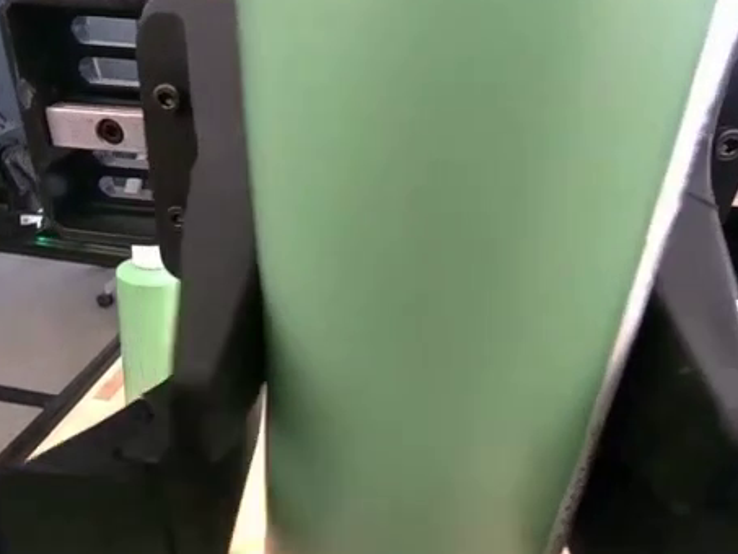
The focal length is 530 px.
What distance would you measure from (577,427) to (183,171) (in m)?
0.081

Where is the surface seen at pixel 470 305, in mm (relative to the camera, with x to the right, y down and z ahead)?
(9, 3, 50)

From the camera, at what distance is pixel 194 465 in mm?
65

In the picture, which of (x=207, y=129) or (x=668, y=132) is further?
(x=207, y=129)

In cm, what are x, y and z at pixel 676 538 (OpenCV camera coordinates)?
(3.5, 3.0, 6.3)

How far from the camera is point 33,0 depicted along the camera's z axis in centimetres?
10.2

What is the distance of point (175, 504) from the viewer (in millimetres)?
62

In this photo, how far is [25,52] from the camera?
11.0 centimetres

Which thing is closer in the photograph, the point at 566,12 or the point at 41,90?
the point at 566,12

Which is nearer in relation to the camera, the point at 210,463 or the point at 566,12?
the point at 566,12

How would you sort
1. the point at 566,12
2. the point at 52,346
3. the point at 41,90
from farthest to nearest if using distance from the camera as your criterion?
the point at 52,346 > the point at 41,90 > the point at 566,12

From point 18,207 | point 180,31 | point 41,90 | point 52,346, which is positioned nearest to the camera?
point 180,31

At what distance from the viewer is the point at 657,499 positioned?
0.214ft

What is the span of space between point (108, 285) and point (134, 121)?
2.405 m

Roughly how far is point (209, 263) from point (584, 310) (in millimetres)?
38

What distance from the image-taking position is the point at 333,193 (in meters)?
0.048

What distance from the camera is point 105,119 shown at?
0.113 meters

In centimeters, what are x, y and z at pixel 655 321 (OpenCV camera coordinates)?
(2.8, 0.4, 5.3)

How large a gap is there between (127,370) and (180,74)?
1.103ft

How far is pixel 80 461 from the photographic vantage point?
5.7 cm

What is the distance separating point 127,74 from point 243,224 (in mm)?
84

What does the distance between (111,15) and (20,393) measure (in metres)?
1.825

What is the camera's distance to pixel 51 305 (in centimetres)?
204.8
